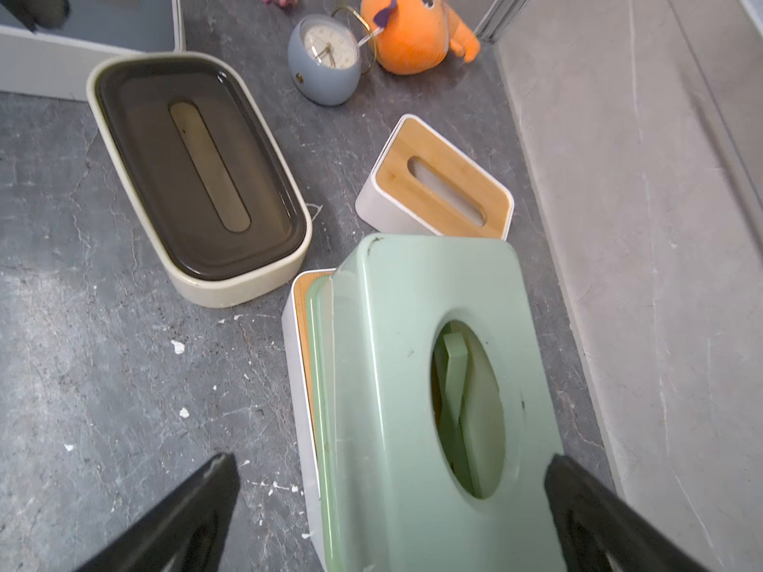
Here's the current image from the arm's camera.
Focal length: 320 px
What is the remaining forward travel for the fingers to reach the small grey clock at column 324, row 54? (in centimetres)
Only counting the approach direction, the small grey clock at column 324, row 54 is forward of the fingertip plane by 38.1 cm.

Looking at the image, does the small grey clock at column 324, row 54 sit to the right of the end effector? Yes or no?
no

